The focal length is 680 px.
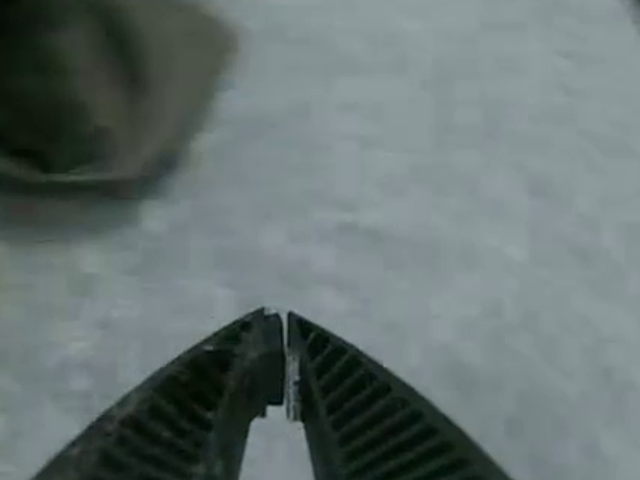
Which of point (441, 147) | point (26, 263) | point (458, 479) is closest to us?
point (458, 479)

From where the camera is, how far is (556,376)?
38.7cm

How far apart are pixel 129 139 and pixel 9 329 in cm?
9.8

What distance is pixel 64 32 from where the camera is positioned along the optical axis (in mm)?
307

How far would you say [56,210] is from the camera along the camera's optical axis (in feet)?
1.004

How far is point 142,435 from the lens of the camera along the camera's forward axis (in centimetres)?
9.8

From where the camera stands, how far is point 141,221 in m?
0.317

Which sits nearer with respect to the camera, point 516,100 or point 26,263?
point 26,263

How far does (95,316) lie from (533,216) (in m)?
0.239

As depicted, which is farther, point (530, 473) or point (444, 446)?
point (530, 473)

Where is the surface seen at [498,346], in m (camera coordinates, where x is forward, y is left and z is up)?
(0.374, -0.098, -0.058)

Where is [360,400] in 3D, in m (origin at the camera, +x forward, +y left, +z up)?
(0.107, -0.006, -0.025)

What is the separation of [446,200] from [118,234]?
17.1 centimetres

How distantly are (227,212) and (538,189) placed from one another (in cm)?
17.9

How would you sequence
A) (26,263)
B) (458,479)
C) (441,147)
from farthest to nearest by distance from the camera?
(441,147)
(26,263)
(458,479)

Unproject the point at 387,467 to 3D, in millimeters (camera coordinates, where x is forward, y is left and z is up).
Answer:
(93, -9, -31)

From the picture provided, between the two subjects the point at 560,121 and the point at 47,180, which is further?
the point at 560,121

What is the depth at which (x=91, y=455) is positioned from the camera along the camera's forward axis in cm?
9.3

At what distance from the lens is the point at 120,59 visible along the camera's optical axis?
321 millimetres

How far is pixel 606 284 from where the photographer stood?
0.404 metres

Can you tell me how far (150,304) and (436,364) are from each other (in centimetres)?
15.1

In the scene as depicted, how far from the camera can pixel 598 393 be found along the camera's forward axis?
1.304 feet

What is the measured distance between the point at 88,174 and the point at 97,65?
5.0cm
